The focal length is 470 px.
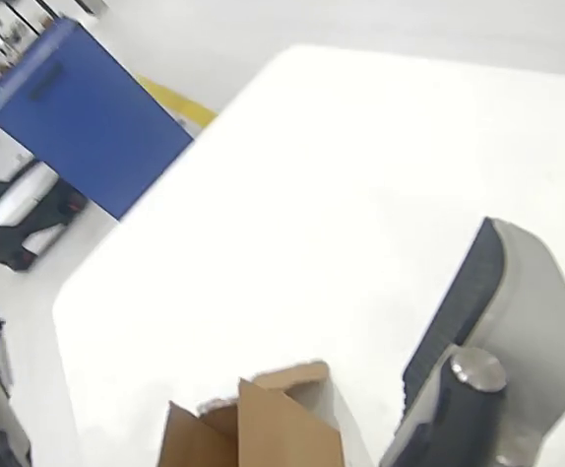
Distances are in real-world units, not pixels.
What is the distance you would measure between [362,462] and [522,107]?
33.7 centimetres

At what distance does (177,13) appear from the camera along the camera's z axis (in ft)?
12.85

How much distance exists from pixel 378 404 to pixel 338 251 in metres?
0.15

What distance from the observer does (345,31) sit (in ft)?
6.96

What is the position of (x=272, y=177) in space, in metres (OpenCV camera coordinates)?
(-0.009, -0.071, 0.607)

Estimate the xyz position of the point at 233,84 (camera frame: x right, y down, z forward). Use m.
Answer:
(-0.233, -0.786, 2.465)

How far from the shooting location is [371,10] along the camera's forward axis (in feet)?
6.91

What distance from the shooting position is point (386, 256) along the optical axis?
44.7 cm

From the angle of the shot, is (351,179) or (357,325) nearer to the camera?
(357,325)

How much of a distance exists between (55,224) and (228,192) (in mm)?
2181

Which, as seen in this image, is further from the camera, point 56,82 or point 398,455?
point 56,82

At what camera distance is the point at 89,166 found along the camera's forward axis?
5.044ft

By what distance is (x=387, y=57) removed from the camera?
0.63 metres

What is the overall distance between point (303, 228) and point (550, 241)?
220 millimetres

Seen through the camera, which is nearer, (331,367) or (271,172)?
(331,367)

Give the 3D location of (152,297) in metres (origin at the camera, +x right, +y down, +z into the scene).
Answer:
(-0.161, 0.081, 0.593)

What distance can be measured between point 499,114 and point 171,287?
0.39m

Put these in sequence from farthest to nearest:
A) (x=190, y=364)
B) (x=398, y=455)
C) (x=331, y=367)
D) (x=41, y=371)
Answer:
(x=41, y=371)
(x=190, y=364)
(x=331, y=367)
(x=398, y=455)

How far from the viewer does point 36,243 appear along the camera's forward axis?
2.49 m

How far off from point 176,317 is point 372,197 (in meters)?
0.25

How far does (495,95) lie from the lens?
1.613 ft

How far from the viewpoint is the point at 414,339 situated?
0.39 metres

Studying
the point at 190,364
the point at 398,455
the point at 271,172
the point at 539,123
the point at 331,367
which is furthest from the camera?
the point at 271,172
